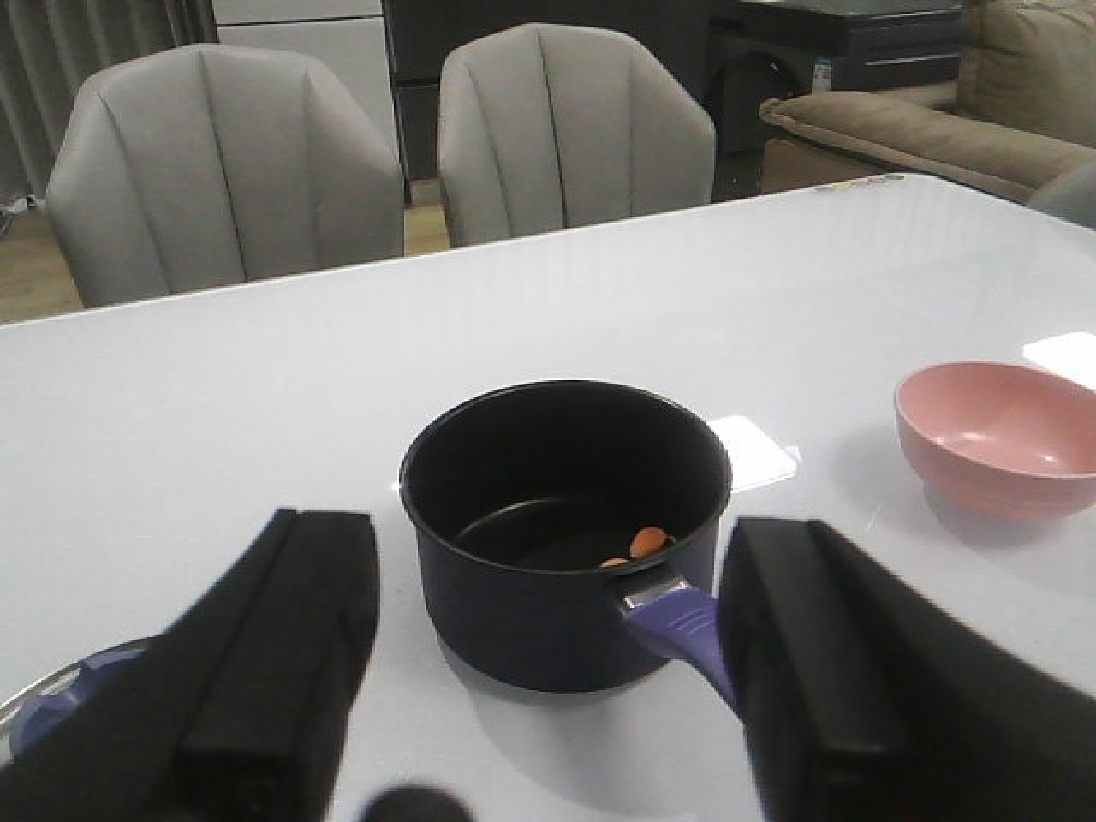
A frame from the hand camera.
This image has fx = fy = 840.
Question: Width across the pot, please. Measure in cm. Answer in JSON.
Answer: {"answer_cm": 13.9}

